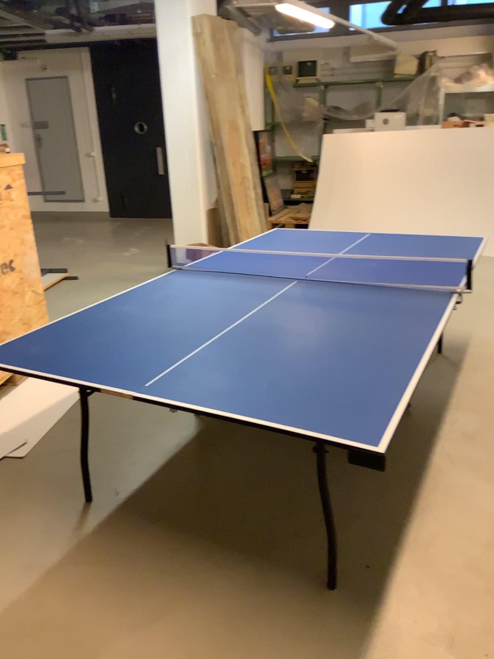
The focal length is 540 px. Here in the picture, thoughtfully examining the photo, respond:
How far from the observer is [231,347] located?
1954mm

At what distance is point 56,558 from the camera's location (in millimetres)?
2031

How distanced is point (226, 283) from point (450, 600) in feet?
5.42

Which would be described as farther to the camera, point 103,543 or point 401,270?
point 401,270

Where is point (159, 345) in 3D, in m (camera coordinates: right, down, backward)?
(-0.32, 0.08, -2.00)

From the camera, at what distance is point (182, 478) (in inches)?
97.4

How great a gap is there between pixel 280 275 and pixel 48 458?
1.45 metres

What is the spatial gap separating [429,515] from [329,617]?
66cm

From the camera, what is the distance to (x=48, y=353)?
1958 mm

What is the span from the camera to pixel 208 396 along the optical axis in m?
1.61

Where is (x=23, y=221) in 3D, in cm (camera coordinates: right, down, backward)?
(-144, -65, -352)

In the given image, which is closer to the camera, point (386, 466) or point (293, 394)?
point (293, 394)

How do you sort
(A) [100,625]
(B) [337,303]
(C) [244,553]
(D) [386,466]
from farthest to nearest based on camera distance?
(D) [386,466]
(B) [337,303]
(C) [244,553]
(A) [100,625]

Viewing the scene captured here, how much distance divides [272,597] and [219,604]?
0.60 ft

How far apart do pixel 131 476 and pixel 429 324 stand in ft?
4.85

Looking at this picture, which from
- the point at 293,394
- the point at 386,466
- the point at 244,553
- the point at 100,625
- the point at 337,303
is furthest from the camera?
the point at 386,466

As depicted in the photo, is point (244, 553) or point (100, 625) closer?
point (100, 625)

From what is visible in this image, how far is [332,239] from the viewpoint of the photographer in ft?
10.0

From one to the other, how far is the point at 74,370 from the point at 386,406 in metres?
1.00

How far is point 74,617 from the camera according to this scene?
5.84 feet

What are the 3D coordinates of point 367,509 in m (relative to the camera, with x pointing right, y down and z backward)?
(0.50, 0.77, -2.22)

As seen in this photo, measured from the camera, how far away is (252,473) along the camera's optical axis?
8.19 feet

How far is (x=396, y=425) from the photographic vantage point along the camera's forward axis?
269 cm
